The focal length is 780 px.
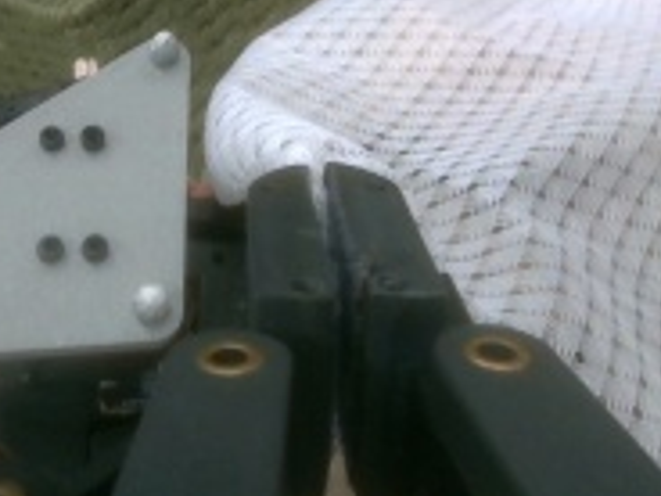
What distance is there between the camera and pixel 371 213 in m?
0.096

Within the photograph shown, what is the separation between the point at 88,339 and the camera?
12.2 centimetres

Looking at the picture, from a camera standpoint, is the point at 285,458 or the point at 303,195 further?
the point at 303,195

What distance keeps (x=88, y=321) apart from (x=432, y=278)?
0.064 meters

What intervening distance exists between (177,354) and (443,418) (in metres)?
0.024

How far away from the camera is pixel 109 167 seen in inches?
5.26

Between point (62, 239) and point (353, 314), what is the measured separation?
63mm

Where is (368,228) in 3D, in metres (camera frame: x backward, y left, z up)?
(-0.092, -0.004, 0.002)

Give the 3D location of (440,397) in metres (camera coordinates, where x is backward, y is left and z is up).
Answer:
(-0.071, -0.009, -0.013)

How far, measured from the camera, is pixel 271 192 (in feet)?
0.345

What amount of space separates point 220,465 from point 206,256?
0.447 feet

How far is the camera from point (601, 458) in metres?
0.062

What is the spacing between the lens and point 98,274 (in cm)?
12.6

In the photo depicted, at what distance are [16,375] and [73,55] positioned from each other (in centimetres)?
19.0

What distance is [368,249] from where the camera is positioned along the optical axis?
3.44 inches

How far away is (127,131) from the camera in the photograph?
13.7 centimetres

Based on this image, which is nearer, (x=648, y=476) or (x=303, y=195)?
(x=648, y=476)

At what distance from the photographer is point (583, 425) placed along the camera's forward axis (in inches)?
2.58

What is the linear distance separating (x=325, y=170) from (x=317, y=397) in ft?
0.144

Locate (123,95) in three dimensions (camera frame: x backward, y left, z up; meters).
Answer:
(-0.140, 0.038, 0.028)
